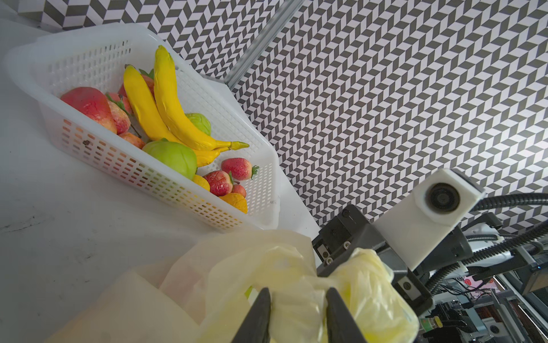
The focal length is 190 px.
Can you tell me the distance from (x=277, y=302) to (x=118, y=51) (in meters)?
0.42

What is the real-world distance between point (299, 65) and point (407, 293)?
2.311 feet

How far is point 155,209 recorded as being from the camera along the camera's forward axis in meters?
0.31

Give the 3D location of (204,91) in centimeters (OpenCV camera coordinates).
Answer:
(-19.5, -19.1, 41.2)

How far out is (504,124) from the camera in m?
0.55

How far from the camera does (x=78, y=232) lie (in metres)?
0.23

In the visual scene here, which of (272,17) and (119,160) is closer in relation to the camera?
(119,160)

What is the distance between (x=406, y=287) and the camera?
16.4cm

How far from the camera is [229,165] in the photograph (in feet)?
1.48

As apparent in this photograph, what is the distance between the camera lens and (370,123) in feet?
2.15

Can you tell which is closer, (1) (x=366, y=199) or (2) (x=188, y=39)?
(2) (x=188, y=39)

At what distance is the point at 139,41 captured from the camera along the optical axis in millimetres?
326

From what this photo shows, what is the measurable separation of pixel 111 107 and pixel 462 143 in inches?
33.31

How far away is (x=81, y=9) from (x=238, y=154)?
0.35 metres

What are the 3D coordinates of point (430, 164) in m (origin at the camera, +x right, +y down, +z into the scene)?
(0.447, -0.072, 0.637)

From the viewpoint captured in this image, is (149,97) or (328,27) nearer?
(149,97)

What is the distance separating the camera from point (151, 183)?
0.28 meters

